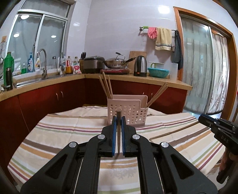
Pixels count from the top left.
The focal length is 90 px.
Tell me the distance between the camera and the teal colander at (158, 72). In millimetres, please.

973 mm or so.

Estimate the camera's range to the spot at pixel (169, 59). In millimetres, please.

Its depth is about 1098 mm.

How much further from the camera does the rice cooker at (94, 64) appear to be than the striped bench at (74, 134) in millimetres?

Approximately 765 mm.

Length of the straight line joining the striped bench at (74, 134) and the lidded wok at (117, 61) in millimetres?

About 913 mm.

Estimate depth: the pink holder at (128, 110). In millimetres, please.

Depth: 382 mm.

